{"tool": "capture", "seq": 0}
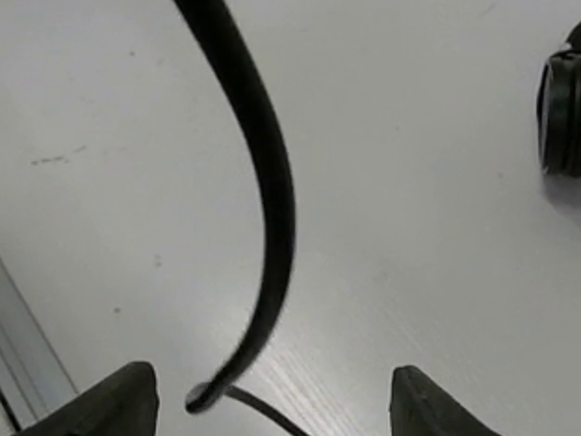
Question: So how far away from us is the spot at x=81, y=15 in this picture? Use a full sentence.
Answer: The range from the camera to the spot at x=81, y=15 is 0.605m.

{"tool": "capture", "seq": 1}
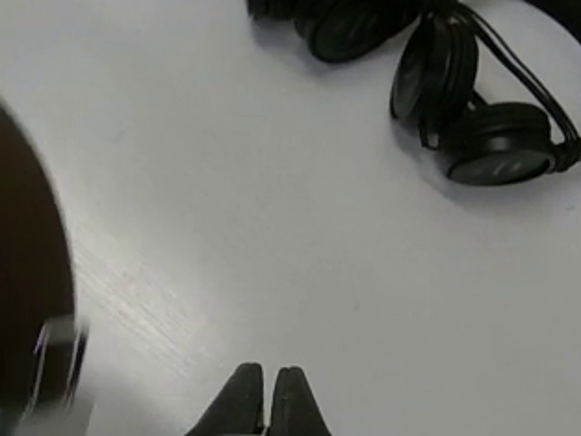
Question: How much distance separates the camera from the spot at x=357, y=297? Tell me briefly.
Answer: Measured from the camera, the spot at x=357, y=297 is 0.451m away.

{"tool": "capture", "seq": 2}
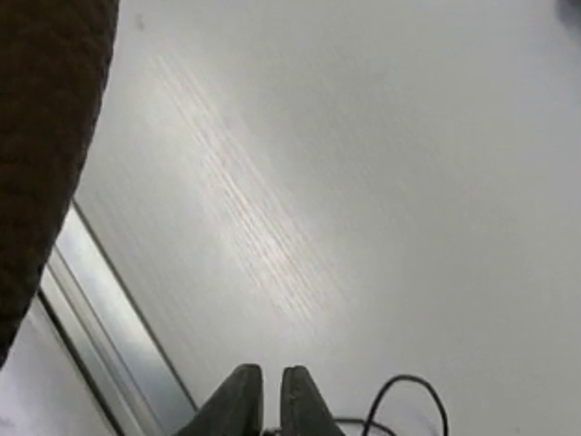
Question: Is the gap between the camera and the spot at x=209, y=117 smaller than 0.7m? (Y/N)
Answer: Y

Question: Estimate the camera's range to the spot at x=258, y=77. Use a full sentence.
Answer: Judging by eye, the spot at x=258, y=77 is 0.424m from the camera.

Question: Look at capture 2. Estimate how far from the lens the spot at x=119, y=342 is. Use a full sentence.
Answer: The distance from the camera to the spot at x=119, y=342 comes out to 0.385m.

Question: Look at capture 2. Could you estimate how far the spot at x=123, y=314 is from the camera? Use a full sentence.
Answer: The z-distance from the camera to the spot at x=123, y=314 is 0.389m.

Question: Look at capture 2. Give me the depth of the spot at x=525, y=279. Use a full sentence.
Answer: The distance from the camera to the spot at x=525, y=279 comes out to 0.395m.

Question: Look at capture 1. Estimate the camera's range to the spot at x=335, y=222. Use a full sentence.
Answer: Relative to the camera, the spot at x=335, y=222 sits at a depth of 0.465m.

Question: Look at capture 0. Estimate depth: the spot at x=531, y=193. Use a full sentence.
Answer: Along the camera's viewing axis, the spot at x=531, y=193 is 0.446m out.

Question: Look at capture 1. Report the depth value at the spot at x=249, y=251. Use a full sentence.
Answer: The estimated depth of the spot at x=249, y=251 from the camera is 0.454m.

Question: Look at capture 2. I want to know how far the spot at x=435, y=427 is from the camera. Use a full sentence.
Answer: The camera sees the spot at x=435, y=427 at a depth of 0.373m.

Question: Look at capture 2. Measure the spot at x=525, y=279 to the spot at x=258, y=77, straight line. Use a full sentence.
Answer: From the spot at x=525, y=279 to the spot at x=258, y=77 it is 0.187m.

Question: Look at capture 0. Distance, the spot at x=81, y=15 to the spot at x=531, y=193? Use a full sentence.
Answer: A straight line from the spot at x=81, y=15 to the spot at x=531, y=193 would be 0.384m long.

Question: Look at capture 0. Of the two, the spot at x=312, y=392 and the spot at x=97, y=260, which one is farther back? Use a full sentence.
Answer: When the spot at x=312, y=392 and the spot at x=97, y=260 are compared by camera distance, the farther is the spot at x=97, y=260.

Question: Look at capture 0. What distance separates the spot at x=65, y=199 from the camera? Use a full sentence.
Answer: Judging by eye, the spot at x=65, y=199 is 0.504m from the camera.

